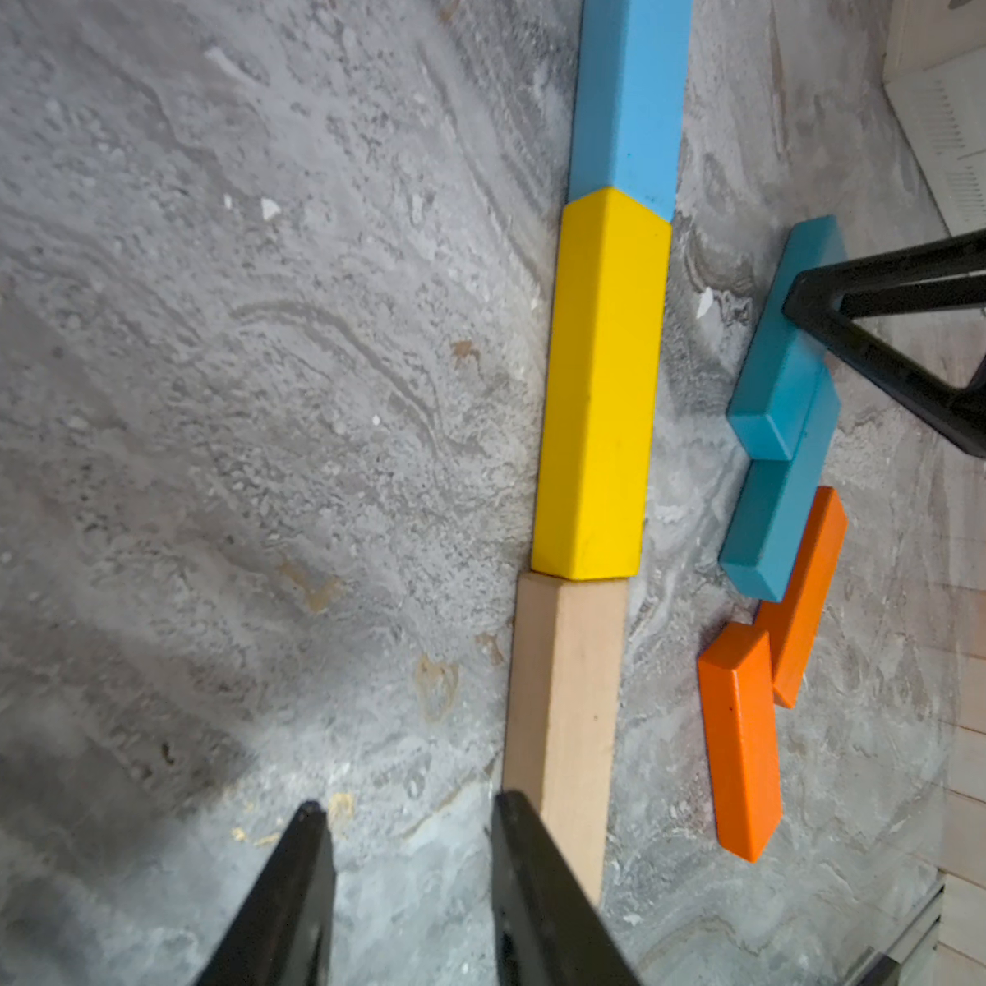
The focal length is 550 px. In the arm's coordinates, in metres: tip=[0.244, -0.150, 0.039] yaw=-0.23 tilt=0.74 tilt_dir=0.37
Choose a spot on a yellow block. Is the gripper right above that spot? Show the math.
Yellow block: at (615, 237)
Going straight down, the gripper lands at: (338, 752)
Error right in the image ≈ 0.067 m
Error up in the image ≈ 0.107 m
Image right, in the arm's axes = (cos(yaw), sin(yaw)) = (cos(-0.23), sin(-0.23)) = (0.974, -0.228)
Image up, in the arm's axes = (-sin(yaw), cos(yaw)) = (0.228, 0.974)
Move = error right × image right + error up × image up = 0.067 × (0.974, -0.228) + 0.107 × (0.228, 0.974) = (0.090, 0.089) m
Target = tip + move = (0.244, -0.150) + (0.090, 0.089) = (0.334, -0.061) m
Length of the move = √(0.090² + 0.089²) = 0.127 m
Lined up (within 0.02 m)? 0.127 ≥ 0.02, so no
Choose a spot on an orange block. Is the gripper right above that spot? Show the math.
Orange block: at (735, 662)
Going straight down, the gripper lands at: (338, 752)
Error right in the image ≈ 0.156 m
Error up in the image ≈ -0.013 m (as if seen from straight overhead; perspective puts the point's pixel above the landing spot)
Image right, in the arm's axes = (cos(yaw), sin(yaw)) = (cos(-0.23), sin(-0.23)) = (0.974, -0.228)
Image up, in the arm's axes = (-sin(yaw), cos(yaw)) = (0.228, 0.974)
Move = error right × image right + error up × image up = 0.156 × (0.974, -0.228) + (-0.013) × (0.228, 0.974) = (0.149, -0.048) m
Target = tip + move = (0.244, -0.150) + (0.149, -0.048) = (0.393, -0.198) m
Length of the move = √(0.149² + (-0.048)²) = 0.157 m
Lined up (within 0.02 m)? 0.157 ≥ 0.02, so no
